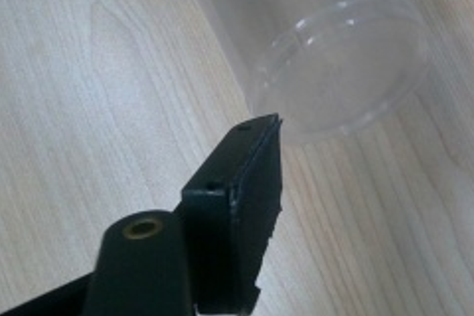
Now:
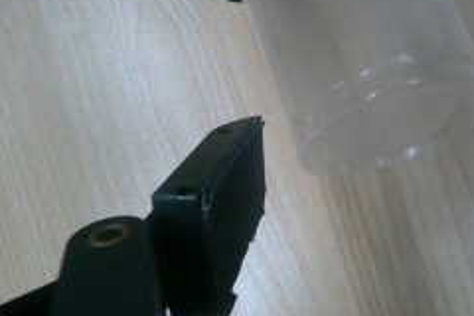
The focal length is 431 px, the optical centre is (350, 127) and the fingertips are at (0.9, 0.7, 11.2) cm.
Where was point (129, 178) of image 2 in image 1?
[91, 183]
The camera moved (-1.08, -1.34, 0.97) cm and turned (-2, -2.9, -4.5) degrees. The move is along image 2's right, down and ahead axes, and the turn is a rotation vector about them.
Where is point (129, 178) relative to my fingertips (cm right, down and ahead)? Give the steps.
In image 1: (91, 183)
Lens distortion: small
Corrected for the turn = (91, 183) rotated by (2, 2.9, 4.5) degrees = (118, 147)
Shift in y = 147 - 178 = -31 px
Pixels from centre = 147 - 127 = 20 px
Depth = (focal length · move down - pixels from centre · move ahead) / shift = (431 · (-1.34) - 20 · 0.97) / (-31) = (-577.54 - 19.4) / (-31) = -596.94 / (-31) = 19.3 cm
Right of the camera = (x - centre x) · depth / focal length = (129 - 350) · 19.3 / 431 = -9.9 cm
Down from the camera = (y - centre y) · depth / focal length = (178 - 127) · 19.3 / 431 = 2.3 cm
From the fingertips = (right, down, depth) - fingertips = (-9.9, 2.3, 19.3) - (0.9, 0.7, 11.2) = (-10.8, 1.6, 8.1) cm
Would closing now pinch that exact spot? no
